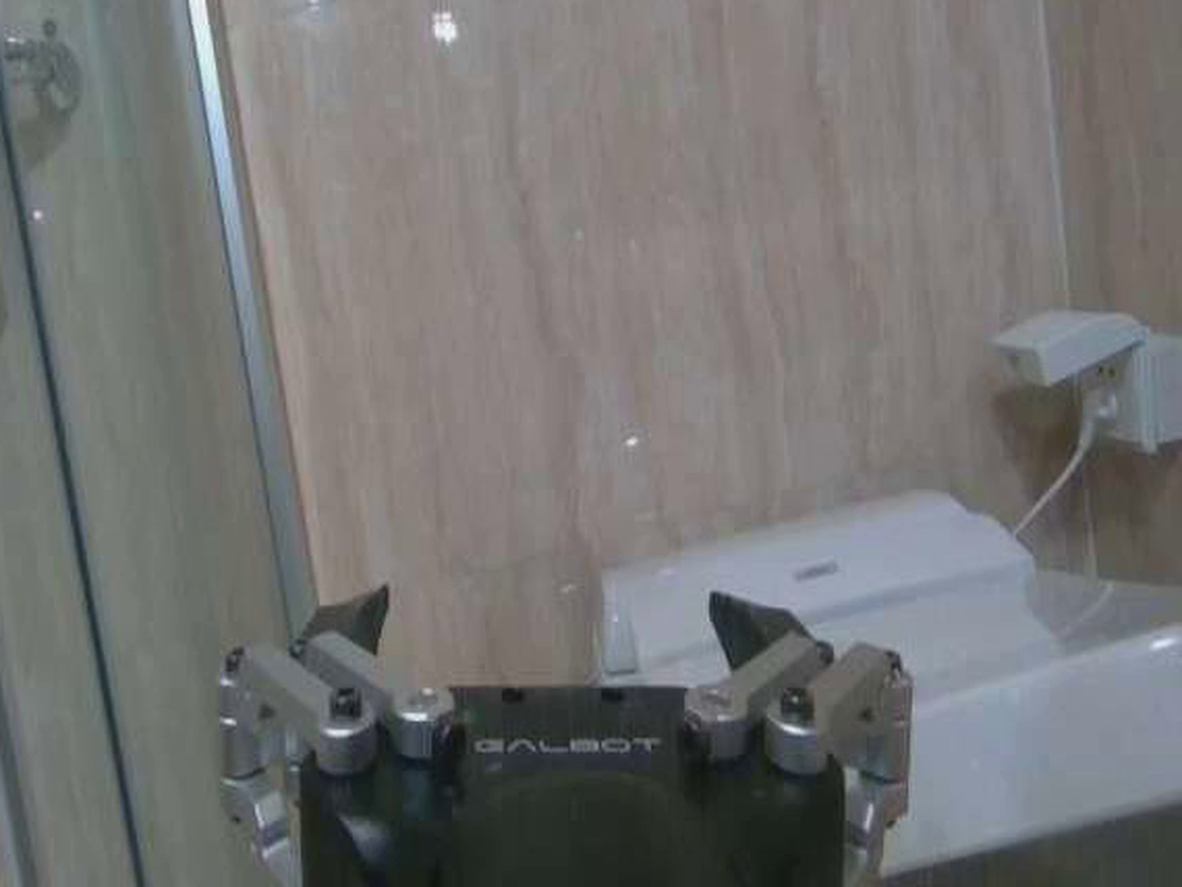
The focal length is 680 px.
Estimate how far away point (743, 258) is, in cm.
85.7
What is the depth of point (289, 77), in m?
0.849
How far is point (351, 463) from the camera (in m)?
0.876
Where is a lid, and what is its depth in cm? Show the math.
Position in the image: (853, 560)
Edges: (600, 630), (1000, 525)
Size in pixels = √((1000 − 600)² + (630 − 525)²) = 414 px
Real size ≈ 39.5 cm
Distance = focal length × real size ÷ size in pixels = 680 × 39.5 ÷ 414 = 64.9 cm
